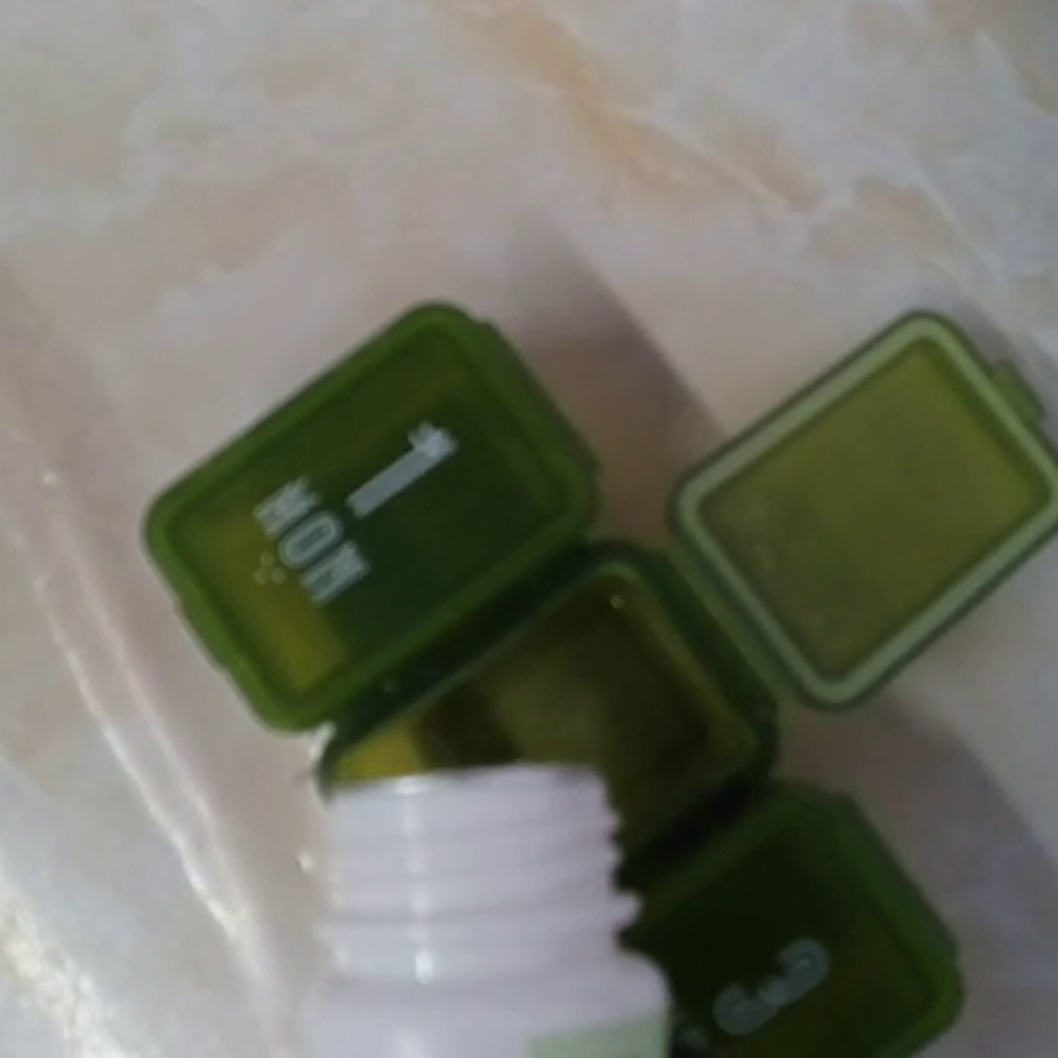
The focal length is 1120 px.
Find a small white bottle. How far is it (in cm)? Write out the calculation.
Position in the image: (479, 915)
Edges: (331, 911), (635, 911)
Size in the image = 635 - 331 = 304 px
Real size: about 2.3 cm
Depth = focal length * real size / size in the image = 1120 * 2.3 / 304 = 8.5 cm
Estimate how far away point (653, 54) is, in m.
0.137
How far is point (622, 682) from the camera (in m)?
0.125
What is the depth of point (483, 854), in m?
0.079
